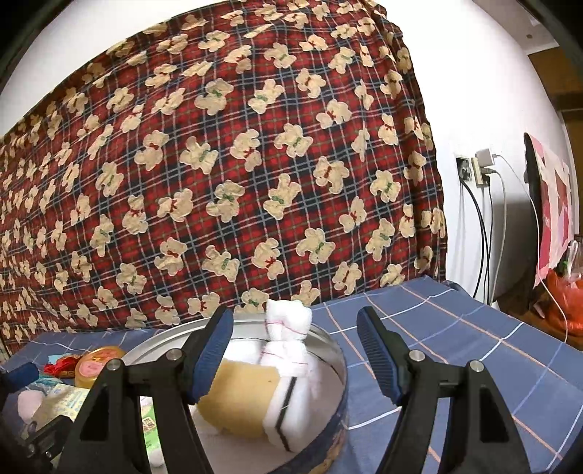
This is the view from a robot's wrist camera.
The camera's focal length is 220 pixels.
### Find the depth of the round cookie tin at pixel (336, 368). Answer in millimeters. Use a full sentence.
From the lens, the round cookie tin at pixel (336, 368) is about 180 millimetres away.

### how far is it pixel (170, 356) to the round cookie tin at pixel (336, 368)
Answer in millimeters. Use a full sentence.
From pixel (170, 356) to the round cookie tin at pixel (336, 368) it is 154 millimetres.

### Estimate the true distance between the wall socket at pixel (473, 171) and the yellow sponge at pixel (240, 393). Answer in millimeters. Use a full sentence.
The vector from the wall socket at pixel (473, 171) to the yellow sponge at pixel (240, 393) has a length of 771 millimetres.

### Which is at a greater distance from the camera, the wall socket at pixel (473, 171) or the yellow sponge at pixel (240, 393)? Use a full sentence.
Checking the wall socket at pixel (473, 171) against the yellow sponge at pixel (240, 393), the farther from the camera turns out to be the wall socket.

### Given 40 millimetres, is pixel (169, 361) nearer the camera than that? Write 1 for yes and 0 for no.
0

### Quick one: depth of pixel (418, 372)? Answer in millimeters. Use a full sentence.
Pixel (418, 372) sits 61 millimetres from the camera.

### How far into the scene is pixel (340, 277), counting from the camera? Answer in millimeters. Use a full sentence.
The camera sees pixel (340, 277) at a depth of 457 millimetres.

